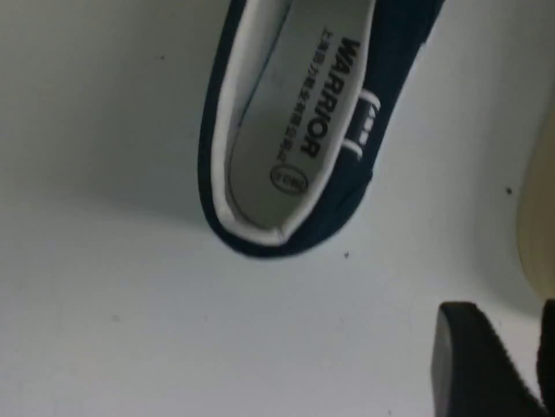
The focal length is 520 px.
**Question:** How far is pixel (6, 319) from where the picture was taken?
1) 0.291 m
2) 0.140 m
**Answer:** 1

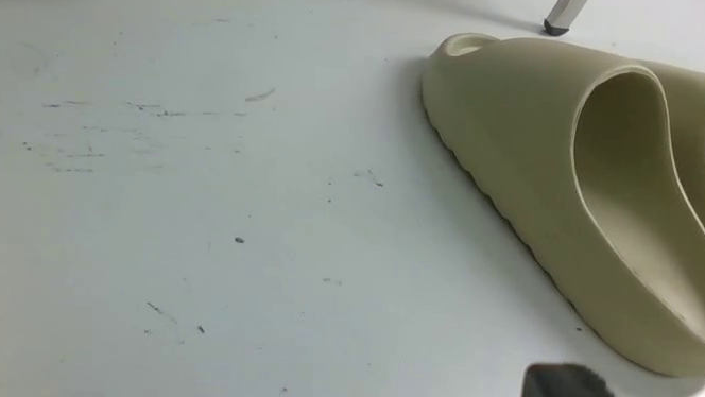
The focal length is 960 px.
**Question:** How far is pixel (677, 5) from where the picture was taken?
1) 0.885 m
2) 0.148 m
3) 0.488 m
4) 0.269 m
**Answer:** 1

